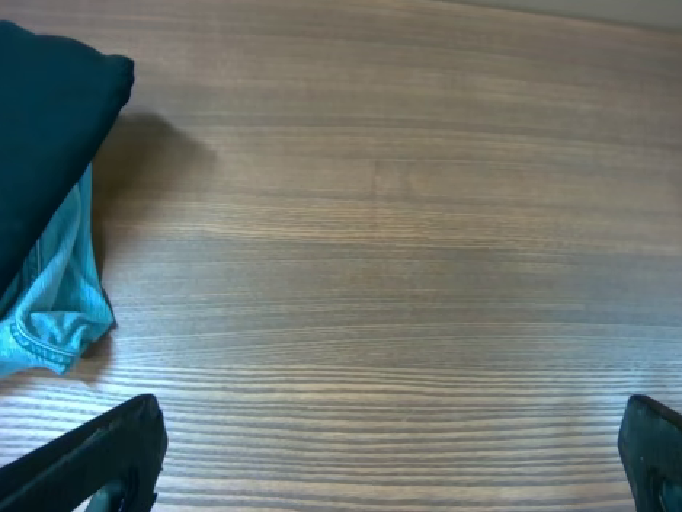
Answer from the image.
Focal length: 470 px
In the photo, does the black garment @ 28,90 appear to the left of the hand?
Yes.
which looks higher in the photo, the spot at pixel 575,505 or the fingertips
The fingertips.
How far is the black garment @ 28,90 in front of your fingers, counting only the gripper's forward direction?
0.304 m.
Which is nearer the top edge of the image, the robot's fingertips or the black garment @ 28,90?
The black garment @ 28,90.
